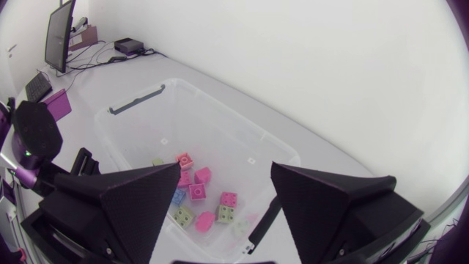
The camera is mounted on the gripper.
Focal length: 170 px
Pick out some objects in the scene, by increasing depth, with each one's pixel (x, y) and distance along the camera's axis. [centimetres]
1. pink toy block: [204, 222], 27.3 cm
2. green toy block: [184, 216], 28.2 cm
3. green toy block: [225, 214], 29.1 cm
4. blue toy block: [179, 196], 30.0 cm
5. pink toy block: [227, 199], 30.8 cm
6. pink toy block: [196, 191], 30.9 cm
7. pink toy block: [185, 180], 32.3 cm
8. pink toy block: [203, 175], 33.1 cm
9. clear plastic bin: [166, 119], 34.9 cm
10. pink toy block: [185, 161], 35.5 cm

